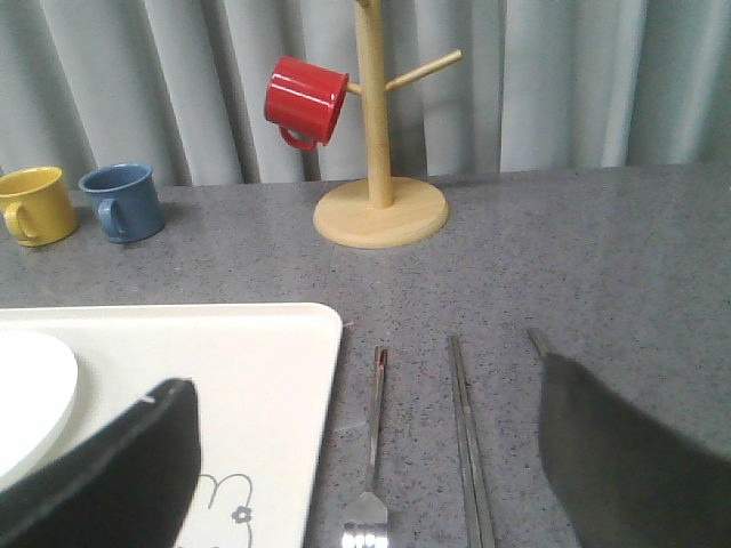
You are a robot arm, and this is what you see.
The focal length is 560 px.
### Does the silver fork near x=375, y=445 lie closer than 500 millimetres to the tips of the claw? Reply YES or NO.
YES.

